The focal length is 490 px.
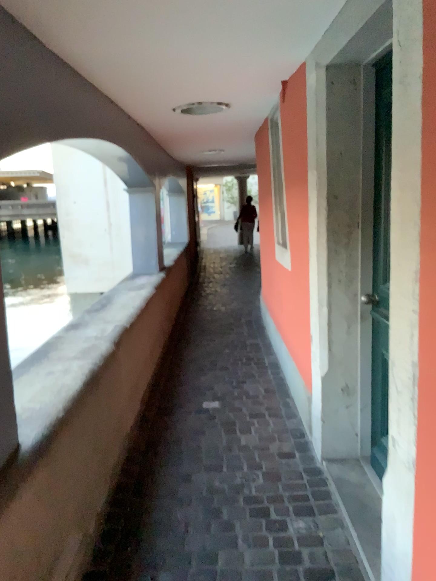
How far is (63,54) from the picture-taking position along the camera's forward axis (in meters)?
1.97

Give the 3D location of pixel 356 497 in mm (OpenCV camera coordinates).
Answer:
(612, 935, 2131)

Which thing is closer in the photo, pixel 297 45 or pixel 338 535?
pixel 338 535

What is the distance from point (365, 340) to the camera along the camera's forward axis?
2.38 meters

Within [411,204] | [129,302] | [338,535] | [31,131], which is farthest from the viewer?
[129,302]

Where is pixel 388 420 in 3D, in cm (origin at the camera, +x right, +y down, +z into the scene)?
(49, 39, 140)

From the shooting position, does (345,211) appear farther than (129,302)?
No

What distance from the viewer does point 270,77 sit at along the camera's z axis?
8.68 ft

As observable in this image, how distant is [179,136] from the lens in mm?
4805

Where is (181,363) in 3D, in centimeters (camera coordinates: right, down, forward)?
(-29, 65, 396)

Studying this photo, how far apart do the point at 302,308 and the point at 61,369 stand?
1.43 metres

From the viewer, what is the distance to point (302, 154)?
102 inches

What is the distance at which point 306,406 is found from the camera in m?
2.89

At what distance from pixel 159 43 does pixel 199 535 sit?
199 cm

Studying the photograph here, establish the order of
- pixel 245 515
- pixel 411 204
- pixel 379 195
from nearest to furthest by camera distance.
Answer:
pixel 411 204, pixel 245 515, pixel 379 195

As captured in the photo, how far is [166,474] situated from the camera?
94.6 inches

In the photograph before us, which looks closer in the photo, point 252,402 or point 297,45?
point 297,45

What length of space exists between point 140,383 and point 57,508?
1.45 metres

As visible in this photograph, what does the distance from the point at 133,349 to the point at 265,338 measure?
1764mm

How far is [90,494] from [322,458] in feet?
3.73

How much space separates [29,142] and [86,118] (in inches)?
31.8

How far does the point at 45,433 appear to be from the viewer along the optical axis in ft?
5.16

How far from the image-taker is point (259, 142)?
470 cm
